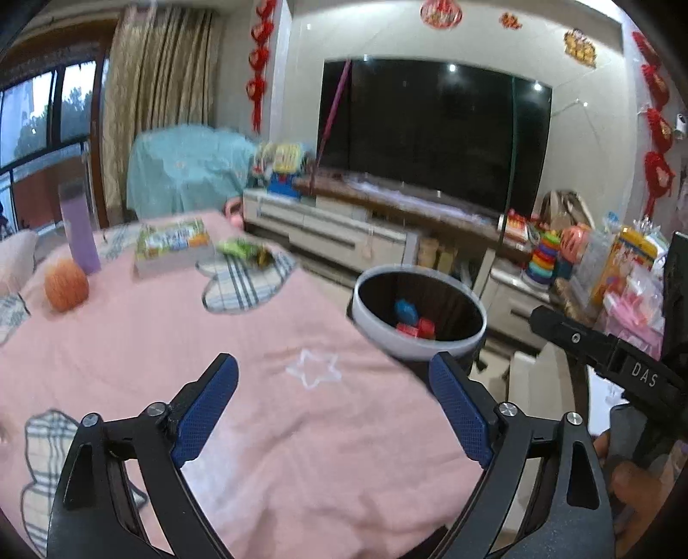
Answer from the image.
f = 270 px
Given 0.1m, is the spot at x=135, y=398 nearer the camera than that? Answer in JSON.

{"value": false}

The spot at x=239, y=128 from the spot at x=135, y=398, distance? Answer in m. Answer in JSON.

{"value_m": 2.281}

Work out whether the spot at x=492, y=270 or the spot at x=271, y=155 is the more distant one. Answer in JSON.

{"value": "spot at x=271, y=155"}

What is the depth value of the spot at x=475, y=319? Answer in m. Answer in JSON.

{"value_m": 0.362}

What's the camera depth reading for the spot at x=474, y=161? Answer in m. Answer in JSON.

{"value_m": 0.987}

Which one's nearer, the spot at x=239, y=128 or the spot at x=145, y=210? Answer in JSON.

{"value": "spot at x=145, y=210"}

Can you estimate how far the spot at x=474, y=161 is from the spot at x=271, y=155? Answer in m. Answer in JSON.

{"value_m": 1.241}

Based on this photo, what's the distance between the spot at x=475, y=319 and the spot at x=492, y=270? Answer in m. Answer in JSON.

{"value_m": 0.787}

